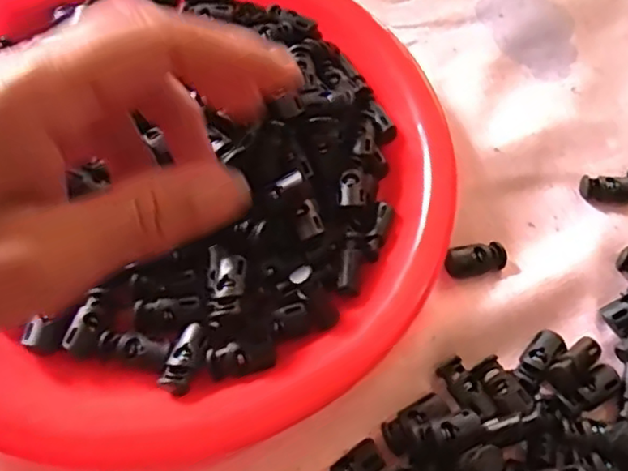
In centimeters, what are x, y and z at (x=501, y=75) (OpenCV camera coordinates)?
(10.7, -9.1, 35.2)

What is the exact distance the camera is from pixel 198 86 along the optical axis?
0.207 m

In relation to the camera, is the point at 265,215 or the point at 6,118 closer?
the point at 6,118

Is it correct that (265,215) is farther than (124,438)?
Yes

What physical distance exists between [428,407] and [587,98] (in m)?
0.203

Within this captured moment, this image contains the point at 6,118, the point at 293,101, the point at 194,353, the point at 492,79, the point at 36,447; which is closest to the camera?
the point at 6,118

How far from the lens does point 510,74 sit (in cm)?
35.3

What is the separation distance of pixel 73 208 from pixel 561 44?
30.3 cm

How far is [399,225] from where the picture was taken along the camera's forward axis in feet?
0.957

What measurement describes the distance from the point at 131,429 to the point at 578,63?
0.304m

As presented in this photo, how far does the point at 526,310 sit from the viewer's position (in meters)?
0.281

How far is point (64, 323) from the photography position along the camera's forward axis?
0.861 ft

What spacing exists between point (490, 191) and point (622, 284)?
75 millimetres

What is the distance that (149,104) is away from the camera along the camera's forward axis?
223 mm

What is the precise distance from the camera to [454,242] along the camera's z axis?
29.2 centimetres

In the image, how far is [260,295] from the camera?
0.896ft

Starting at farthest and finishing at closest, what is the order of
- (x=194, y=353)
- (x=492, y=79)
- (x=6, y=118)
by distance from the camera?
1. (x=492, y=79)
2. (x=194, y=353)
3. (x=6, y=118)

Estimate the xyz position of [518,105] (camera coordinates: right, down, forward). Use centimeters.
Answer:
(11.3, -7.2, 34.0)

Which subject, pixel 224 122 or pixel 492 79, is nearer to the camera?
pixel 224 122

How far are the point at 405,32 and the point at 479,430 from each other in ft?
0.752

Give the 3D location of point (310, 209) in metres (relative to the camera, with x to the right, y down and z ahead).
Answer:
(-0.001, -0.012, 0.282)

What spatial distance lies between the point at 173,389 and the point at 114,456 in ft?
0.103

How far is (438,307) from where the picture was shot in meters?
0.278
